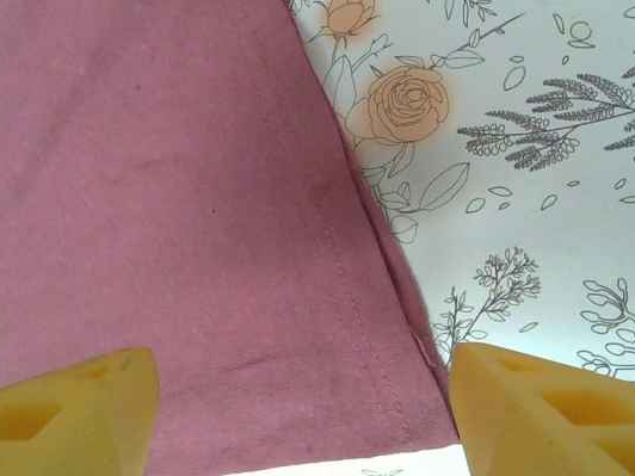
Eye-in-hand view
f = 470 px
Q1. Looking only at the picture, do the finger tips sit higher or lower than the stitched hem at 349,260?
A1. lower

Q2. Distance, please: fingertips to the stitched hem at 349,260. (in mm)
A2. approximately 66 millimetres

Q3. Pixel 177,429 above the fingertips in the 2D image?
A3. no

